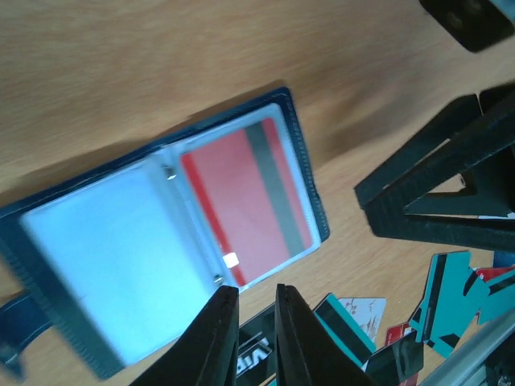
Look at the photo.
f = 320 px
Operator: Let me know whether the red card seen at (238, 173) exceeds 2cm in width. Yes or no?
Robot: yes
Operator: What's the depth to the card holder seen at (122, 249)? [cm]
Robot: 14.6cm
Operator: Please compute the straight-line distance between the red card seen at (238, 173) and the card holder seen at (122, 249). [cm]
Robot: 6.7cm
